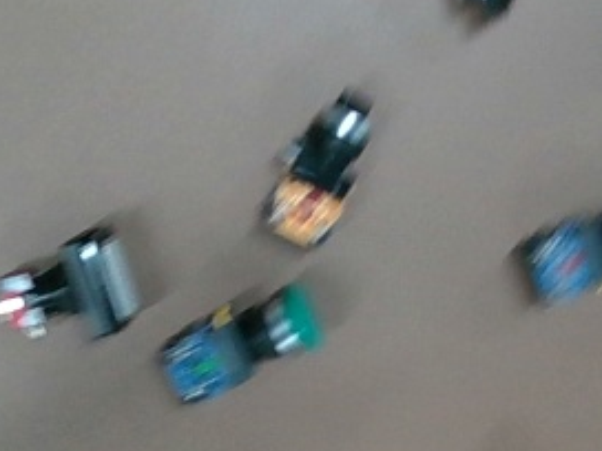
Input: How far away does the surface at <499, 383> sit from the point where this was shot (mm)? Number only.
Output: 483
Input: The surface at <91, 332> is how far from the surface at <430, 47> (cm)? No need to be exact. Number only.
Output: 23
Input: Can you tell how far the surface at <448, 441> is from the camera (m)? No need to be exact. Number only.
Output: 0.49
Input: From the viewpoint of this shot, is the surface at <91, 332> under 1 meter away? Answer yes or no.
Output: Yes
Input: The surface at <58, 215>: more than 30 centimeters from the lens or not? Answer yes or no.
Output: Yes
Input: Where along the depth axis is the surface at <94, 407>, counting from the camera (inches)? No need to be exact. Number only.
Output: 18
